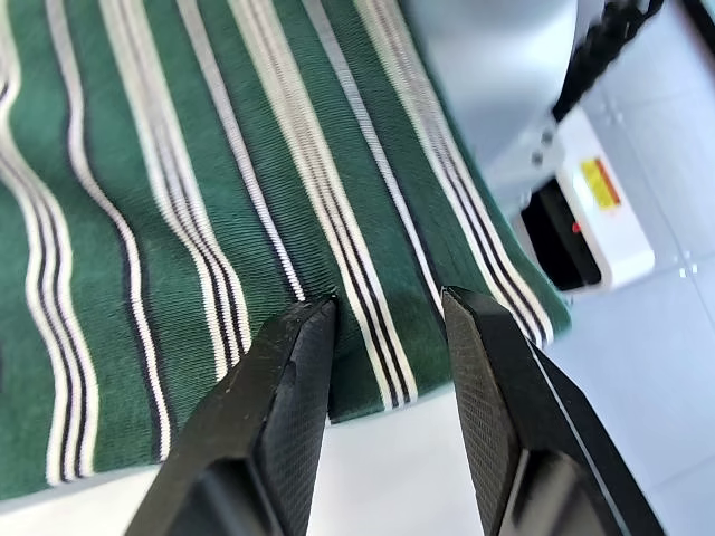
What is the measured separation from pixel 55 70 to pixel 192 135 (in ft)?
0.181

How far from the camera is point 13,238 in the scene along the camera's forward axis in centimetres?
10.0

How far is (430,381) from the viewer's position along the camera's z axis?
9.7 centimetres

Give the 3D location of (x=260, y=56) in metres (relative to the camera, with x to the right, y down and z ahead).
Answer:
(-0.038, -0.080, 0.118)

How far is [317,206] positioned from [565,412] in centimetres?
8.3

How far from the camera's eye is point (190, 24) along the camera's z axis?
12.2cm

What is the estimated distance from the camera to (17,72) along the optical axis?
11.2cm

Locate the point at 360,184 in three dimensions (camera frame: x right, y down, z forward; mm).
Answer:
(-3, -33, 108)

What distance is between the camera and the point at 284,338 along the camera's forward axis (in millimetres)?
71

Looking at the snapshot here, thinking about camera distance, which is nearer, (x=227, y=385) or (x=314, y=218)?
(x=227, y=385)

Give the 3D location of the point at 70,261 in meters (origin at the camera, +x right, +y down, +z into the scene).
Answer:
(-0.087, -0.007, 0.098)

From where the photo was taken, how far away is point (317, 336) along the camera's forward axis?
0.277ft

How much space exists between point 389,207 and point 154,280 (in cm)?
7.2

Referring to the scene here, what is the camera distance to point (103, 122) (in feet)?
0.354

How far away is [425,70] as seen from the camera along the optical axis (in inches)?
4.63

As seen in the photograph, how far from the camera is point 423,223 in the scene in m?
0.107

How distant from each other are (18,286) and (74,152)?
0.044m

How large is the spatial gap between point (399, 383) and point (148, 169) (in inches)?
3.96

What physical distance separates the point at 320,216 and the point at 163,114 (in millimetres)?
62

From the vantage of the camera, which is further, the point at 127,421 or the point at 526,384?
the point at 127,421

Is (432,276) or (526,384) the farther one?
(432,276)
